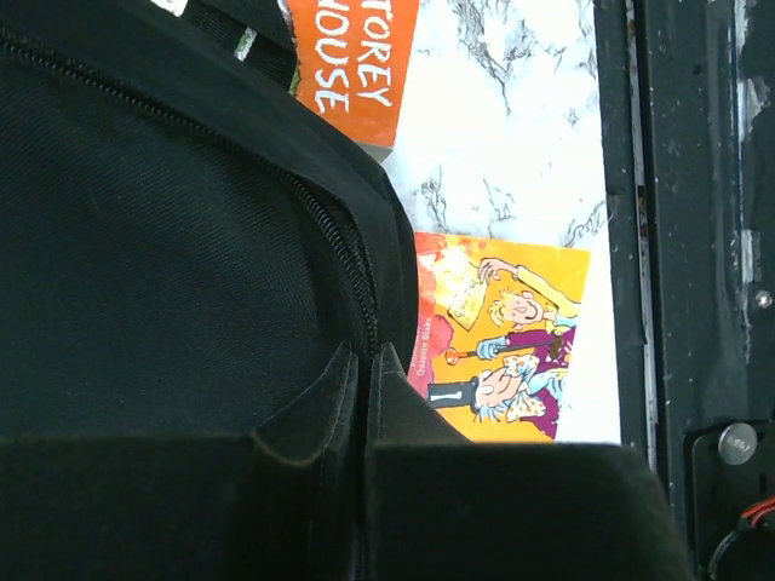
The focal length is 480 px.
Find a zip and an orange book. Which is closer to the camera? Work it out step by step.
Zip: pixel (340, 233), depth ~ 16.6 cm
Orange book: pixel (354, 42), depth ~ 23.3 cm
Compare the depths: 16.6 < 23.3
Answer: zip
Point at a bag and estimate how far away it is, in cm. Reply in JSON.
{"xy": [208, 251], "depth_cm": 19.0}
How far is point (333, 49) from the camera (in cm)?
23.2
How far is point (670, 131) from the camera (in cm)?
30.1
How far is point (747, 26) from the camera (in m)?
0.300
